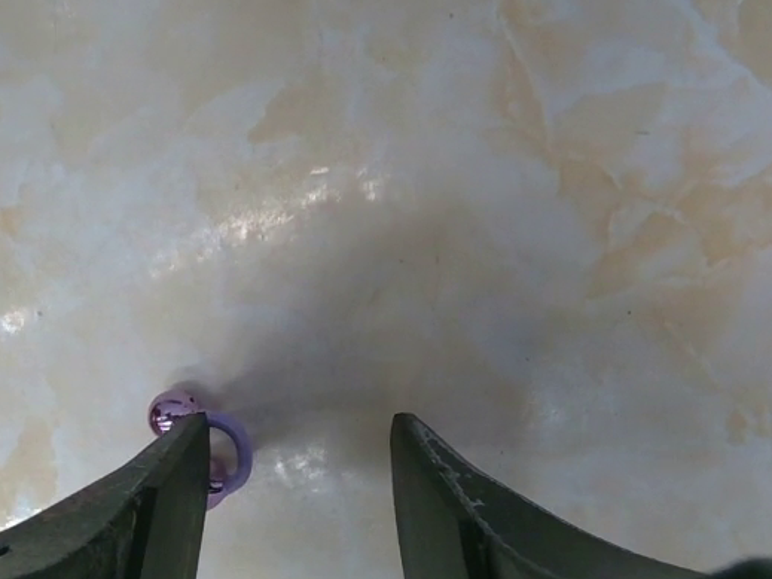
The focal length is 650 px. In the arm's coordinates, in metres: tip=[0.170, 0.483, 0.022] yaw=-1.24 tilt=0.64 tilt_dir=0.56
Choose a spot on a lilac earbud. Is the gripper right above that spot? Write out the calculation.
Lilac earbud: at (225, 482)
Where the gripper would land: (303, 414)
Offset right in the image ≈ -0.019 m
Offset up in the image ≈ -0.019 m
Image right, in the arm's axes = (cos(yaw), sin(yaw)) = (cos(-1.24), sin(-1.24)) = (0.325, -0.946)
Image up, in the arm's axes = (-sin(yaw), cos(yaw)) = (0.946, 0.325)
Move = offset right * image right + offset up * image up = -0.019 * (0.325, -0.946) + (-0.019) * (0.946, 0.325) = (-0.024, 0.012) m
Goal = tip + move = (0.170, 0.483) + (-0.024, 0.012) = (0.146, 0.495) m
Distance to move = sqrt((-0.024)^2 + 0.012^2) = 0.027 m
Lined up (within 0.02 m)? 0.027 >= 0.02, so no
